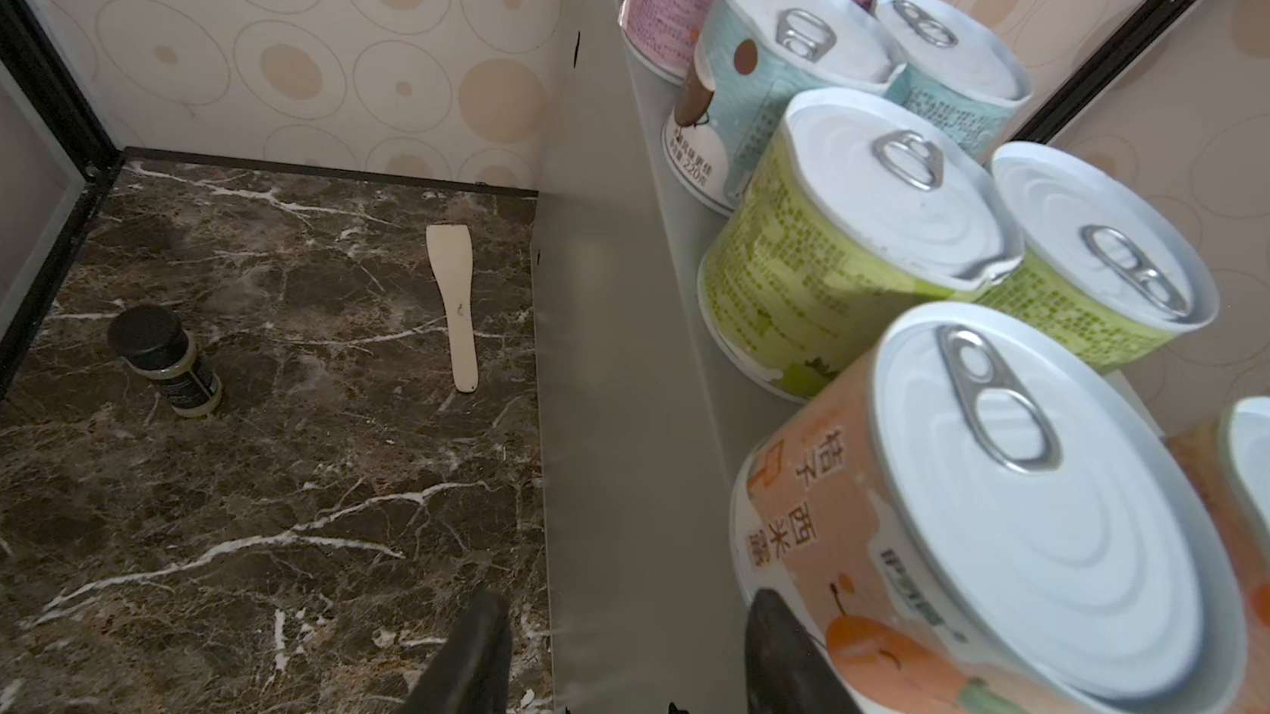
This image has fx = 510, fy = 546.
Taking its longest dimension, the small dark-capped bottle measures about 10.3 centimetres.
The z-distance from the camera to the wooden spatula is 59.9 centimetres.
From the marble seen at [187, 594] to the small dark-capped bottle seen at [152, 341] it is 17.6 centimetres.
